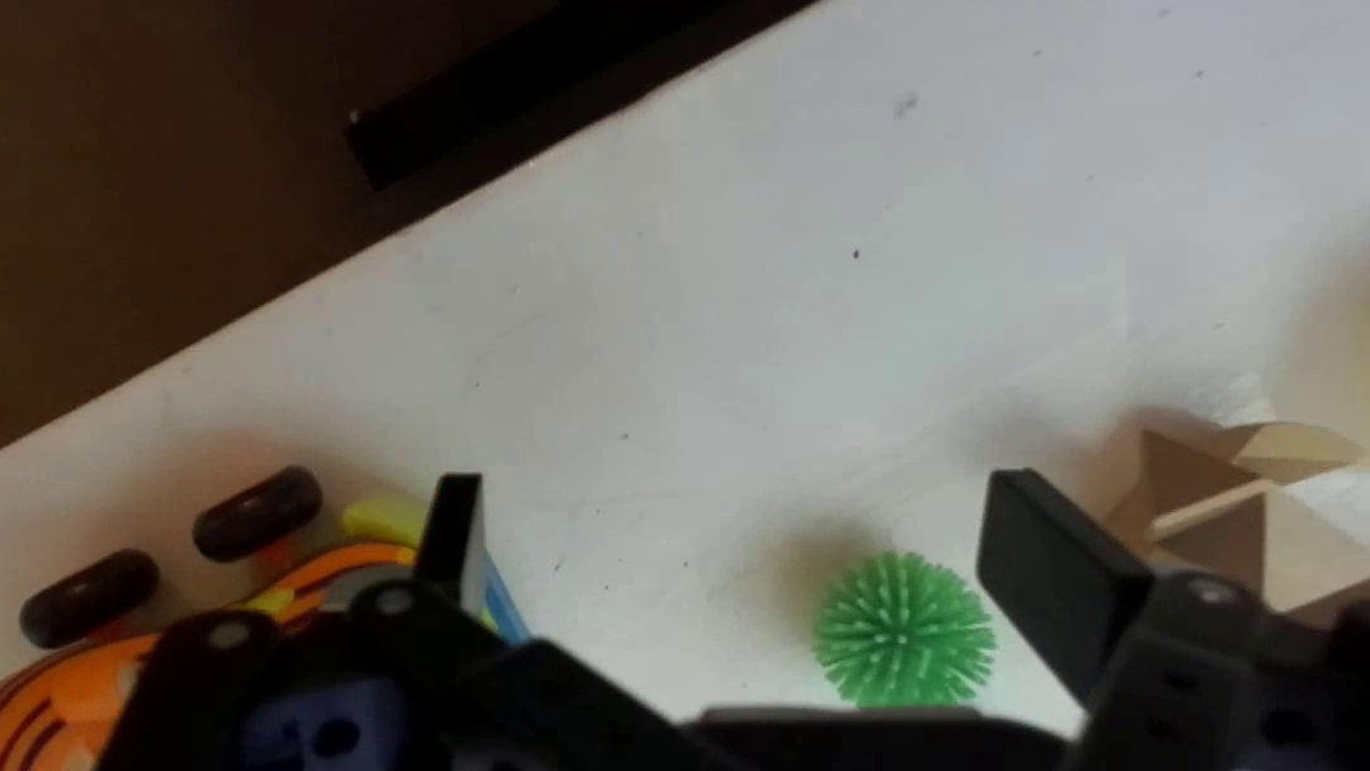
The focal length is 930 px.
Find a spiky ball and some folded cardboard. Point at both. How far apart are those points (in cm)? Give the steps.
Spiky ball: at (902, 630), depth ~ 20.6 cm
Folded cardboard: at (1256, 515), depth ~ 19.1 cm
Offset in the image plane ~ 7.2 cm
Depth offset = 20.6 - 19.1 = 1.5 cm
Straight-line distance = sqrt(offset in the image plane**2 + depth offset**2) = sqrt(7.2**2 + 1.5**2) = 7.4 cm
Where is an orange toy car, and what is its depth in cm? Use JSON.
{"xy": [42, 730], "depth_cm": 17.0}
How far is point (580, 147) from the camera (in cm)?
22.4
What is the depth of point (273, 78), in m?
1.056
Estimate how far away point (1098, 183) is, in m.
0.227
